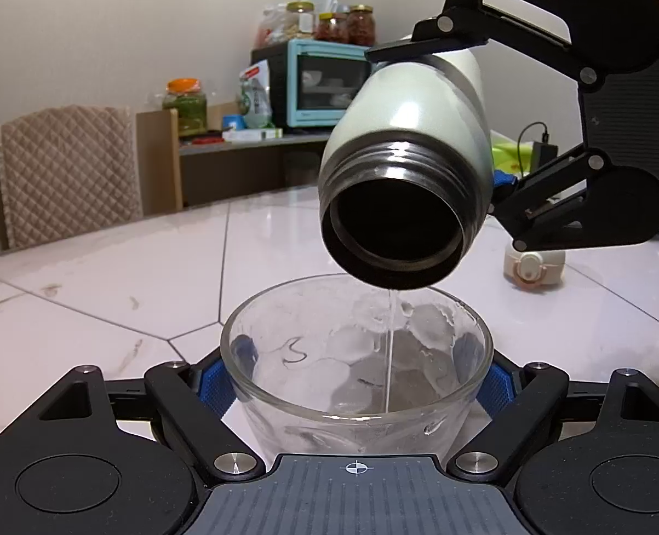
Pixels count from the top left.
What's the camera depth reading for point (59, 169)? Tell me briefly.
36.2 inches.
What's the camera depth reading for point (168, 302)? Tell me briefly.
12.8 inches.
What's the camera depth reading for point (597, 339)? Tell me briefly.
10.3 inches.
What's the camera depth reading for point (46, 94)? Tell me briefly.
36.8 inches.
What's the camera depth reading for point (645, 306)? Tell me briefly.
11.8 inches.
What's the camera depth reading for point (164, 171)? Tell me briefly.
39.9 inches.
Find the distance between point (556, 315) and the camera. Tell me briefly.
Looks like 11.8 inches.
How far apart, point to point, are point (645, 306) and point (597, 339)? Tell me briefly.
Around 4.0 inches.
